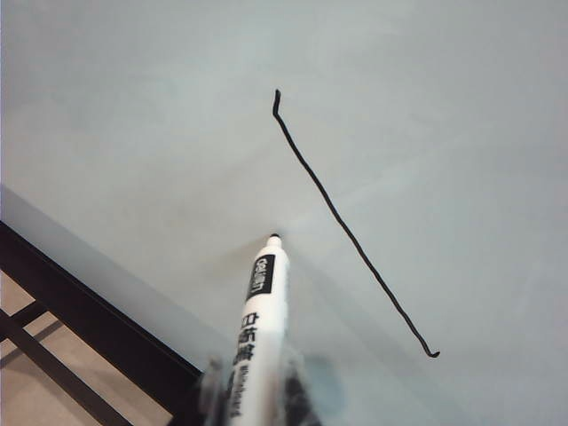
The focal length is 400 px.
Q: From this vantage point, how far off is the stroke at (342, 223)?
A: approximately 179 millimetres
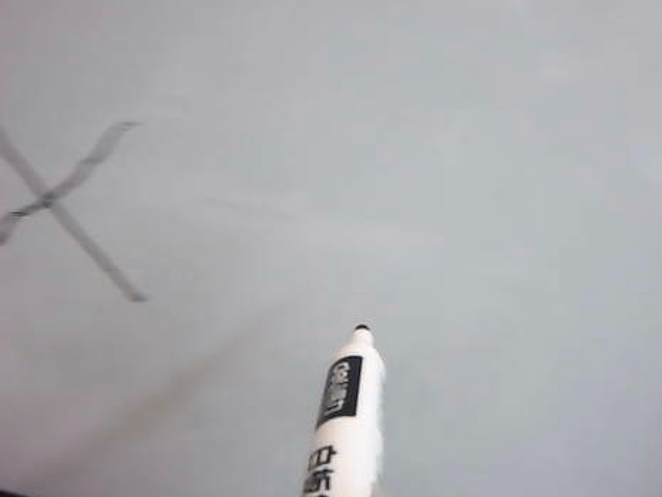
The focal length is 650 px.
Q: From this vantage point, how far off is the pen at (339, 466)?
A: approximately 115 millimetres
